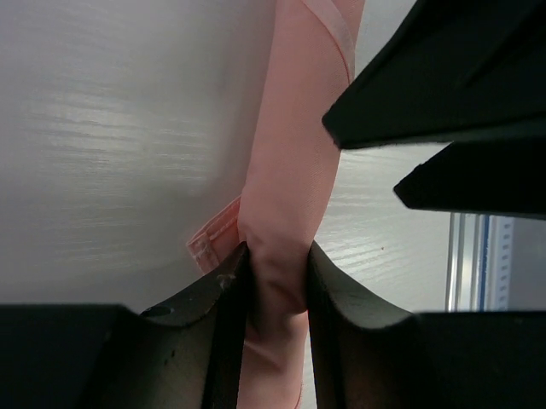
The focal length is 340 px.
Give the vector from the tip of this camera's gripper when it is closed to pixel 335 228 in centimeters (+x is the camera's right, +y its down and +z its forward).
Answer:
(3.4, -0.6, 4.0)

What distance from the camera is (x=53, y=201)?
106mm

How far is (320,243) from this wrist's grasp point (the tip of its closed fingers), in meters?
0.042

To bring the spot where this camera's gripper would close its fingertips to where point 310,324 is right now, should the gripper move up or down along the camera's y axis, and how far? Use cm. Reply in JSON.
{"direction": "down", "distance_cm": 2.4}

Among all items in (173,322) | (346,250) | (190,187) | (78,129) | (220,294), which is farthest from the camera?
(346,250)

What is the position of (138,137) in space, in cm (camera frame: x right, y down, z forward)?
(-5.0, -2.5, 12.1)

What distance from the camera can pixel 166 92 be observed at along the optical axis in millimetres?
126

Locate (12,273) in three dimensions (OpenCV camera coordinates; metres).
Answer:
(-0.081, 0.021, 0.101)

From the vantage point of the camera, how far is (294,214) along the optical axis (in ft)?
0.414

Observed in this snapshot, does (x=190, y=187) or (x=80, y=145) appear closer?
(x=80, y=145)

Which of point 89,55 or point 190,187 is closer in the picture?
point 89,55

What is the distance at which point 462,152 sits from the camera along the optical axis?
13.2 centimetres

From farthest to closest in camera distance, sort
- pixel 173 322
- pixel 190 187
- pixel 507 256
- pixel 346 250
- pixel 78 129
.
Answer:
pixel 507 256, pixel 346 250, pixel 190 187, pixel 78 129, pixel 173 322

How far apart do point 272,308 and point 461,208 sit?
3.24 inches

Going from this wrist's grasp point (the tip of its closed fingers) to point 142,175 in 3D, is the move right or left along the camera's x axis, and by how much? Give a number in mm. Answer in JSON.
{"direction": "left", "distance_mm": 48}

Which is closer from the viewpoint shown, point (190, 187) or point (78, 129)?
point (78, 129)

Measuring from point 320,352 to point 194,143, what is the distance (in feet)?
0.295

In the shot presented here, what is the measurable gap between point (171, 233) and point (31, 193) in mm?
47

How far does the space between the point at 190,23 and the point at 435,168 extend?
0.114m

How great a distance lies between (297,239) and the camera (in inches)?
4.98

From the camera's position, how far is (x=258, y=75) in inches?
5.91

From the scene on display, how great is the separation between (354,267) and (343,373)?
0.473 feet

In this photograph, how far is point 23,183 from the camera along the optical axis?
0.101 metres

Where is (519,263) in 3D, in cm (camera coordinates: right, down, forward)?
(28.0, 6.7, 38.3)

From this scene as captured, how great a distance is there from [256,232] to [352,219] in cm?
8.6

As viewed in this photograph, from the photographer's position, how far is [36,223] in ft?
0.340

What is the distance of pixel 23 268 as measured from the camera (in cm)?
10.3
